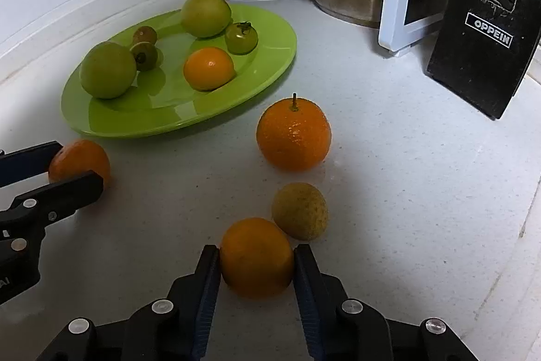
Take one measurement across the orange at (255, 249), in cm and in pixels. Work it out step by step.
Real span ≈ 3.3 cm
Edge pixels: (252, 217), (260, 297)
Span in pixels = √((260 - 252)² + (297 - 217)²) = 80 px
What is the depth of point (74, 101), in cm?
20.7
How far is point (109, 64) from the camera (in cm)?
19.1
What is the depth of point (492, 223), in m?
0.128
